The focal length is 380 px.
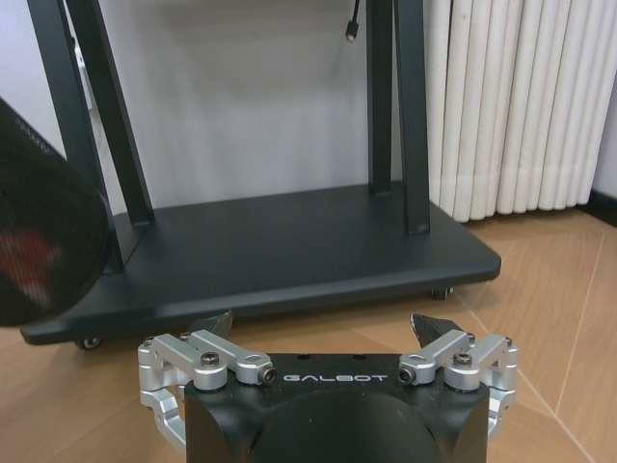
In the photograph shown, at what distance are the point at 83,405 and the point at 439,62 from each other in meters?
0.80

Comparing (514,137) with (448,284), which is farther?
(514,137)

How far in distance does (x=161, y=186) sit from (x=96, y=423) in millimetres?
575

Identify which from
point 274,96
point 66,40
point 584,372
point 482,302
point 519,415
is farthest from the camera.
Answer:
point 274,96

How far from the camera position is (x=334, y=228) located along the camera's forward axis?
705mm

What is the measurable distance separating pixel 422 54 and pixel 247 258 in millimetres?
425

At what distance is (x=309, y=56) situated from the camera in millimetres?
818

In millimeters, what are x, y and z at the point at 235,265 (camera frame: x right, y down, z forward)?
(-110, 51, 610)

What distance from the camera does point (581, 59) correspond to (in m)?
0.72

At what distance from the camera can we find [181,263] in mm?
626

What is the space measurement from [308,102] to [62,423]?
2.409 ft

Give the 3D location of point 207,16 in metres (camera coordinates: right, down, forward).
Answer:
(-0.198, -0.447, 0.769)

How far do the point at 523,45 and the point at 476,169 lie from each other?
0.24 metres

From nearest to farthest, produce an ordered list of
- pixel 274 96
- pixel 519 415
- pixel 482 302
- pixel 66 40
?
pixel 519 415 → pixel 66 40 → pixel 482 302 → pixel 274 96

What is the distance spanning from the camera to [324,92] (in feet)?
2.79

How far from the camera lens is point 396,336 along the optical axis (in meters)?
0.55

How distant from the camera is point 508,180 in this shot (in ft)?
2.65

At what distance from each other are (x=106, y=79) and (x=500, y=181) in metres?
0.81

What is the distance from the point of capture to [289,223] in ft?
2.43

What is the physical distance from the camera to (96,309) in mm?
525

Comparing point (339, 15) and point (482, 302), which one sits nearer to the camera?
point (482, 302)

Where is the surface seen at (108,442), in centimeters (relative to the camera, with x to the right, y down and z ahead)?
(-22.6, 24.0, 43.1)
